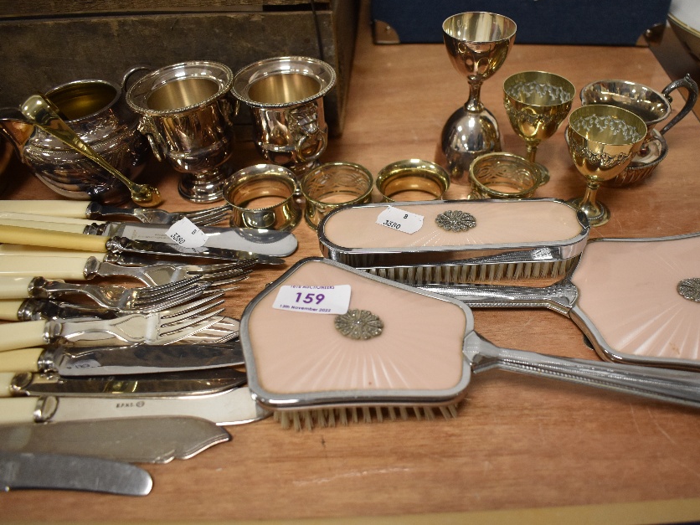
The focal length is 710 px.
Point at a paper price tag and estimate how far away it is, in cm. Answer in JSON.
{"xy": [314, 299], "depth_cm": 34.6}
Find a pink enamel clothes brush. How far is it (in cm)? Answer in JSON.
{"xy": [404, 350], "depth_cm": 32.8}
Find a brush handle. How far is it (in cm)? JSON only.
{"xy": [609, 377], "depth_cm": 32.1}
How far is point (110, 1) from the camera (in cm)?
42.6
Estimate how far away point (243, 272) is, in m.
0.389
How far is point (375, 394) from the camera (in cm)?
30.9
